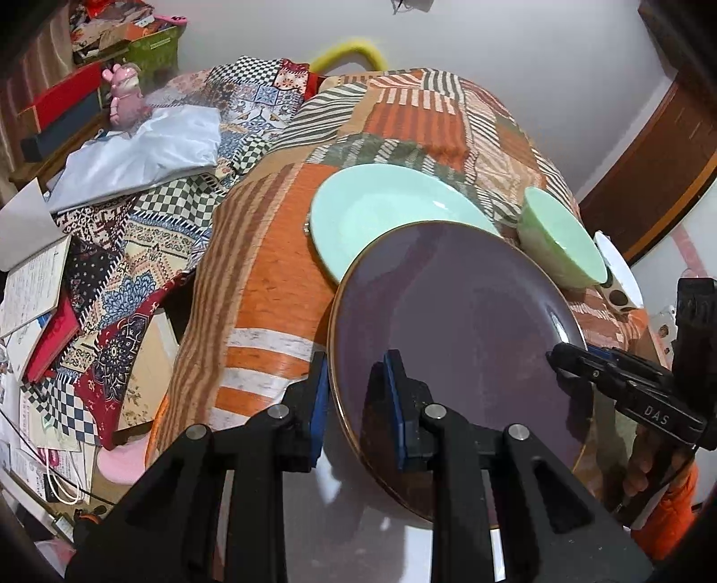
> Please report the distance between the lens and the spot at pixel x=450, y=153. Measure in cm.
Roughly 35.6 cm.
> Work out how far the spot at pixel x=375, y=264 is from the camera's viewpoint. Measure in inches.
About 5.9 in.
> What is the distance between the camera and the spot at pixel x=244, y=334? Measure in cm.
Depth: 14.4 cm.
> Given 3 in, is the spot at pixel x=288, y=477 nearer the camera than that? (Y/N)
N
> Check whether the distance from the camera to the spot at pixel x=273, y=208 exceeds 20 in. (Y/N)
N
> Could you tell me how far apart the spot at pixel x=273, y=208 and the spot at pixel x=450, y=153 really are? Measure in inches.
approx 11.3 in
